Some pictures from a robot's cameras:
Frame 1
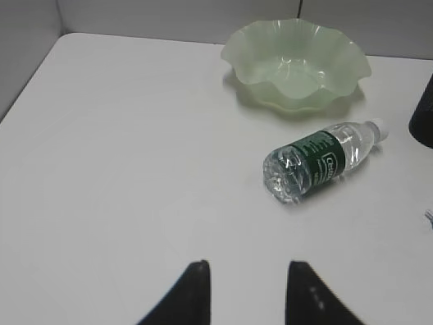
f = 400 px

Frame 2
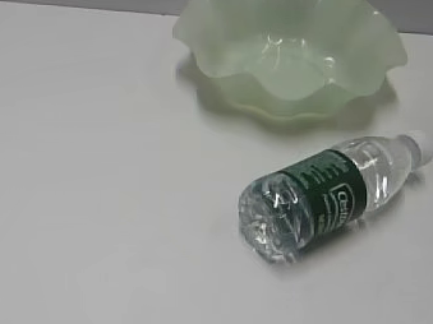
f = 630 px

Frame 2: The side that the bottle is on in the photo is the right.
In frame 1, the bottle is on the right.
